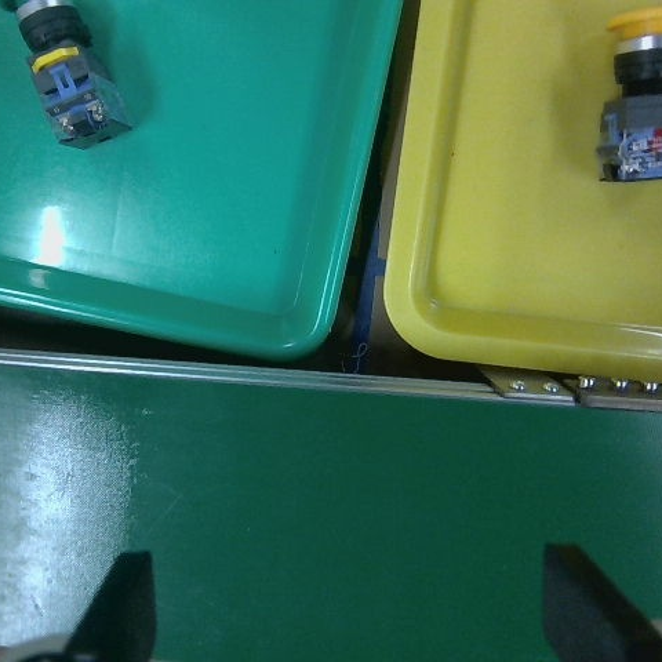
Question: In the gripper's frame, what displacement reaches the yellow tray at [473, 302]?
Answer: 3.3 inches right; 2.0 inches up; 7.6 inches forward

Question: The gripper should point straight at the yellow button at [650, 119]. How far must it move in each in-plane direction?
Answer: 6.1 inches right; 5.5 inches up

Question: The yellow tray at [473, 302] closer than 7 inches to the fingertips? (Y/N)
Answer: N

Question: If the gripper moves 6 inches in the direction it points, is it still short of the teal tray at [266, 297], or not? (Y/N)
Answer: Y

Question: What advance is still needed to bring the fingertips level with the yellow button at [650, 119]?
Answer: 6.2 inches

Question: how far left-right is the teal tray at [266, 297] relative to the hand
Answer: 1.1 inches left

